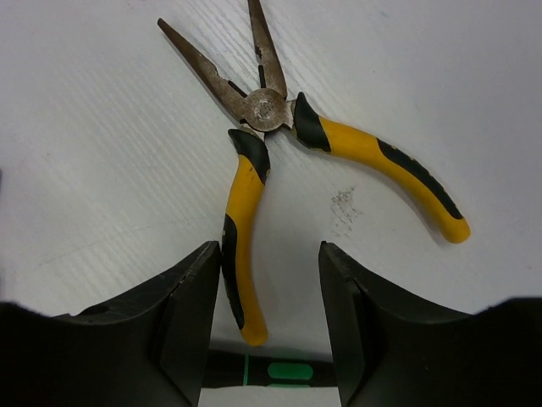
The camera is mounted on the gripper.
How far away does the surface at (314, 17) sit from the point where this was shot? 149mm
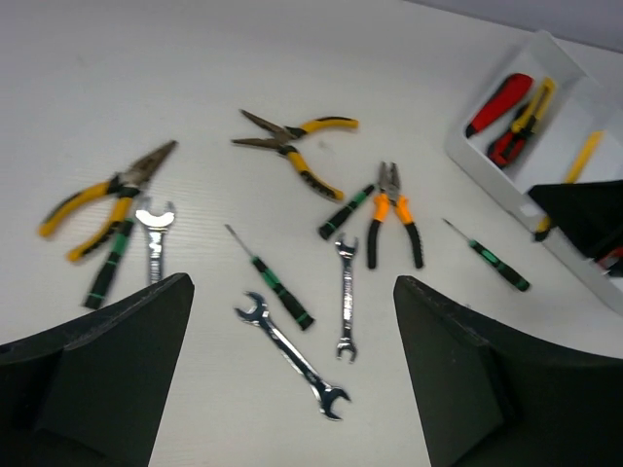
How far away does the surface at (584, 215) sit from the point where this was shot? 287mm
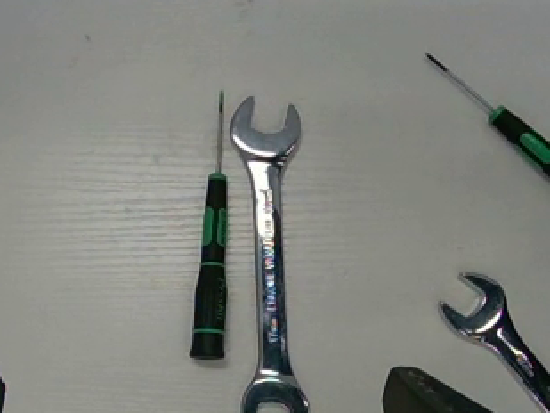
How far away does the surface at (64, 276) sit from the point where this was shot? 358mm
